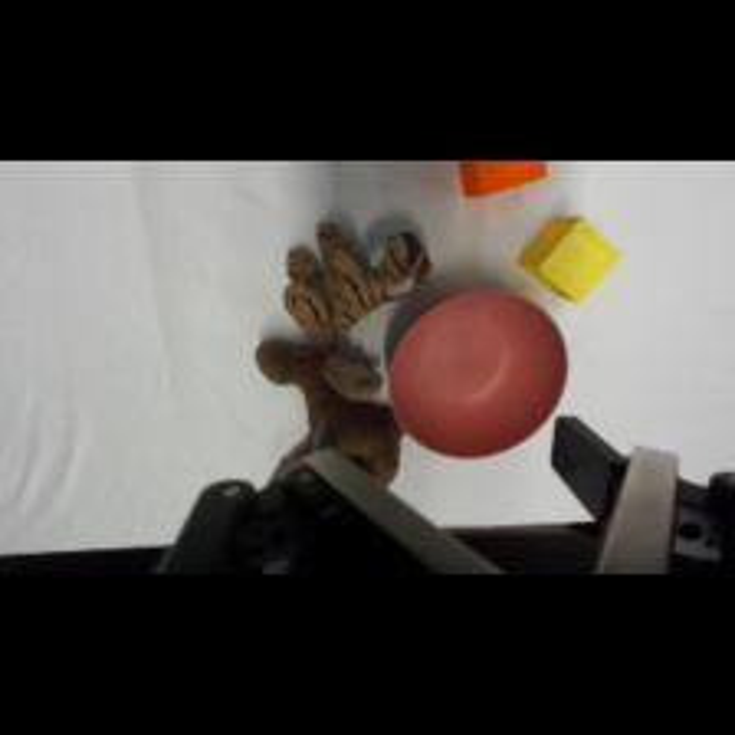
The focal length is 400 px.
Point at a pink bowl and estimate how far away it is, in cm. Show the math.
Location: (477, 372)
Endpoints: (392, 375), (566, 375)
Apparent size = 566 - 392 = 174 px
Real size ≈ 17.3 cm
Depth = focal length × real size / apparent size = 400 × 17.3 / 174 = 39.8 cm
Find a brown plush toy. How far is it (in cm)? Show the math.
Location: (329, 296)
Endpoints: (289, 311), (407, 234)
Apparent size = √((407 - 289)² + (311 - 234)²) = 141 px
Real size ≈ 12.4 cm
Depth = focal length × real size / apparent size = 400 × 12.4 / 141 = 35.2 cm
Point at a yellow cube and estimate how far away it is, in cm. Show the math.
Location: (569, 257)
Endpoints: (543, 235), (598, 282)
Apparent size = √((598 - 543)² + (282 - 235)²) = 72 px
Real size ≈ 6.7 cm
Depth = focal length × real size / apparent size = 400 × 6.7 / 72 = 37.2 cm
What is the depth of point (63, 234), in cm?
37.6
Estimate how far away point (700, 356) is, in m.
0.456
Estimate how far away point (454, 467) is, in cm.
49.2
